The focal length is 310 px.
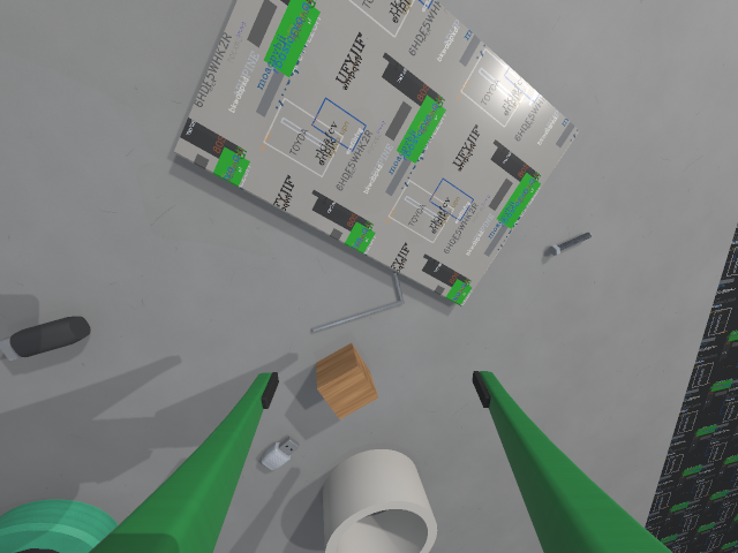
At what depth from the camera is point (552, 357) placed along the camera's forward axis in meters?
0.28

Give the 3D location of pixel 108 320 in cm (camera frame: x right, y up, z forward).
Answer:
(-17.1, -2.9, 20.2)

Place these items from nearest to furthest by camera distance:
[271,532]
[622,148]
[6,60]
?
[6,60]
[622,148]
[271,532]

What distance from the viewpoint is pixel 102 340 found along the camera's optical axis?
20.5cm

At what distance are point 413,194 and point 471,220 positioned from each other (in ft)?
0.15

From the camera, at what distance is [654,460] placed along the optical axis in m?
0.36

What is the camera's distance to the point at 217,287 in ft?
0.68

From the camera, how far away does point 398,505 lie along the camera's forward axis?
0.774 feet

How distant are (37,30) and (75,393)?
21.6 centimetres

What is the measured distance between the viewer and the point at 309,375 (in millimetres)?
242

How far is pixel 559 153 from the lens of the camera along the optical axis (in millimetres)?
214

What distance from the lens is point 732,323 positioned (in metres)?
1.57

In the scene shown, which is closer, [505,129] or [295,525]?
[505,129]

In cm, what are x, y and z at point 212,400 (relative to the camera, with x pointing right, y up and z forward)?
(-11.9, -9.4, 23.3)

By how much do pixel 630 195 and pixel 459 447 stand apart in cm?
26.6

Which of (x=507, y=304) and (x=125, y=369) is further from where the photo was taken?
(x=507, y=304)

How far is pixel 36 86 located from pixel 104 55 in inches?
1.51
